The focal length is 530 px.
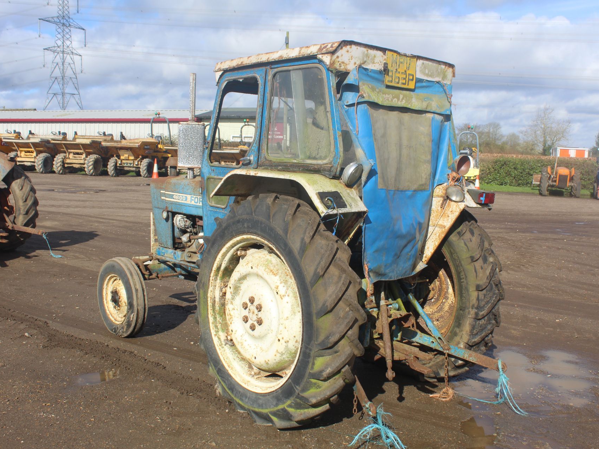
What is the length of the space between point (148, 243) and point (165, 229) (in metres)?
4.80

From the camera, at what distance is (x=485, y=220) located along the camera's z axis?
1443 centimetres

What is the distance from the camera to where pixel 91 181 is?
24.9 metres

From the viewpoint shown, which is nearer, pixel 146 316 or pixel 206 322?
pixel 206 322

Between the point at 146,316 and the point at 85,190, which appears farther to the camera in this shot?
the point at 85,190

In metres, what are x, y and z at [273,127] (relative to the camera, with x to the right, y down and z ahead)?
(-0.19, -0.71, 3.90)

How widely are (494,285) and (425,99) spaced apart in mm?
1454

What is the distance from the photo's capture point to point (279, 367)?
3.43 m

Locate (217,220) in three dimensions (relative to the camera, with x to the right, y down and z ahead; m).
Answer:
(-0.60, -0.03, 3.84)

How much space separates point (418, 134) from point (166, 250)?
3021 mm

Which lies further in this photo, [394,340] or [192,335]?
[192,335]

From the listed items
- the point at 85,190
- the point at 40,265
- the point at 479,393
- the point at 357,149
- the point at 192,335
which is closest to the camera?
the point at 357,149

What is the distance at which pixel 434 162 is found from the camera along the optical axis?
3921 millimetres

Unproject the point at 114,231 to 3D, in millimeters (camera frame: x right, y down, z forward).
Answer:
(-3980, 147, 11451)

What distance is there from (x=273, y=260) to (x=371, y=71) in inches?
54.8

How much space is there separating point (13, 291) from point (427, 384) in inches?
212

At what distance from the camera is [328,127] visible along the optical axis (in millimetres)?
3455

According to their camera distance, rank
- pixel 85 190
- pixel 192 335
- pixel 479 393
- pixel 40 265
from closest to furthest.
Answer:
pixel 479 393 < pixel 192 335 < pixel 40 265 < pixel 85 190

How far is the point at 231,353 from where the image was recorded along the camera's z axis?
3.77 meters

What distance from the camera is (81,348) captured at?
4.95m

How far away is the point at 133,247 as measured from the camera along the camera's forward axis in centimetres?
964

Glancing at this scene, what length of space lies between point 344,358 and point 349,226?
32.2 inches

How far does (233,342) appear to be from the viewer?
378 cm
